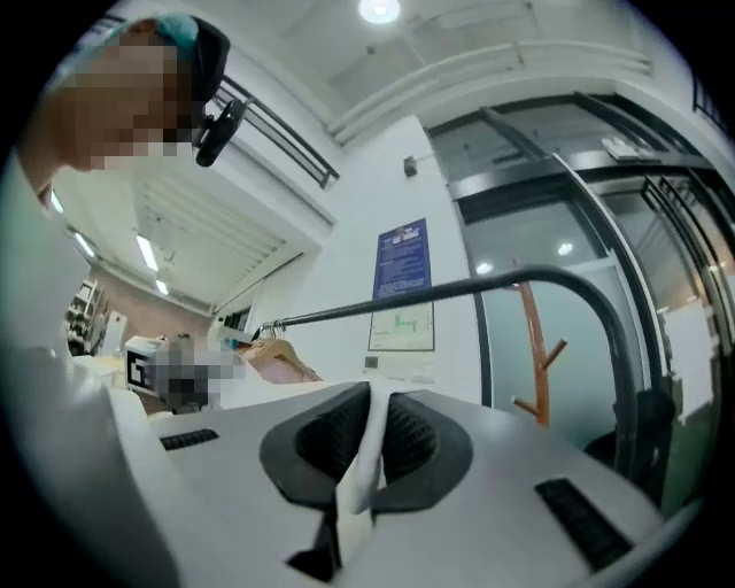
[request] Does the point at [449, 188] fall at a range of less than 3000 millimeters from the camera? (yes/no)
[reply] yes
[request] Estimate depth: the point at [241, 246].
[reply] 1894 millimeters
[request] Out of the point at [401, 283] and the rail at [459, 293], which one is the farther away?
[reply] the point at [401, 283]
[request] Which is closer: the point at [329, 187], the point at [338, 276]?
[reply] the point at [338, 276]
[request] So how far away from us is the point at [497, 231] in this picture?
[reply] 1011 millimeters
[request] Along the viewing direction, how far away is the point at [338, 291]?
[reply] 1063 millimeters
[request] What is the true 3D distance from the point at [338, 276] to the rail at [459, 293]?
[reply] 966 millimeters
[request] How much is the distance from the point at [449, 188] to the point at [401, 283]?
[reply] 996 millimeters
